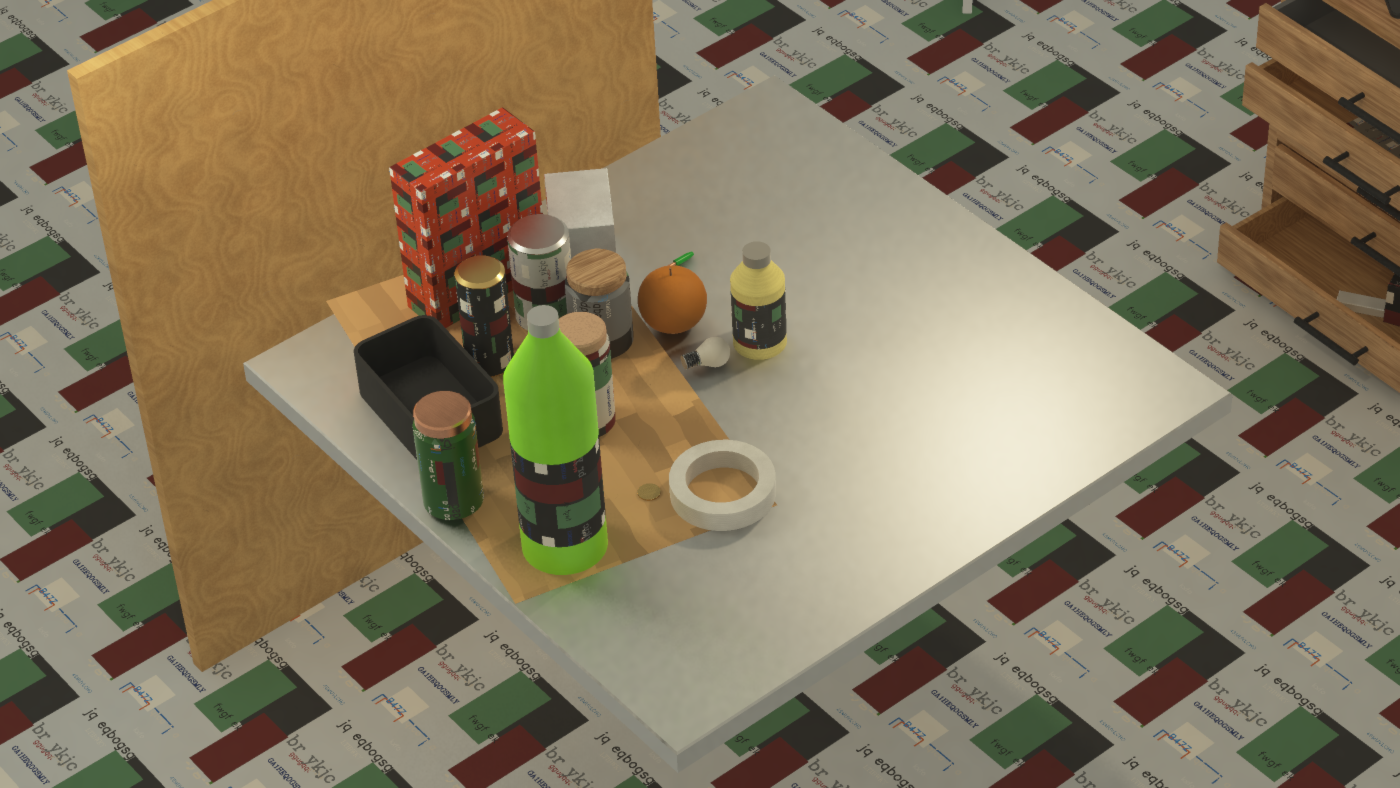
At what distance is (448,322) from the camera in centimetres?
365.4

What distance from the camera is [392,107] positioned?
12.913 ft

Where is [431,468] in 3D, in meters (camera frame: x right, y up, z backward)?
(-0.272, -0.075, -3.385)

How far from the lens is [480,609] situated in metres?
4.302

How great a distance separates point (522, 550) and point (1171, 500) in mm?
1278

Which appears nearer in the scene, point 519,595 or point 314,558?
point 519,595

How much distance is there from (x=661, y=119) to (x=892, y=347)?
149.6cm

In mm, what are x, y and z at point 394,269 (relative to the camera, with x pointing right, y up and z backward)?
(-373, 152, -4084)

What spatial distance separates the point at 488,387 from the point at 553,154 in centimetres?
71.4

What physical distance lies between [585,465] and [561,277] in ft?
1.199

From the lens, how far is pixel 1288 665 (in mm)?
4174

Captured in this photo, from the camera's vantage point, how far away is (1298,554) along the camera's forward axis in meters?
4.314

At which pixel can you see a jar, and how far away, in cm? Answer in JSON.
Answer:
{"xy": [447, 455], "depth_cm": 336.8}

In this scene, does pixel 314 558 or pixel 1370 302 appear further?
pixel 1370 302

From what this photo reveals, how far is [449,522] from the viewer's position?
3436 mm

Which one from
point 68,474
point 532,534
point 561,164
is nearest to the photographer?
point 532,534

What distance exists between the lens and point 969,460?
3.472 metres

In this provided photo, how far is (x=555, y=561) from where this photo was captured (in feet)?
11.030

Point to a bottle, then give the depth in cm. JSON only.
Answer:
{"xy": [555, 449], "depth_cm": 325.5}
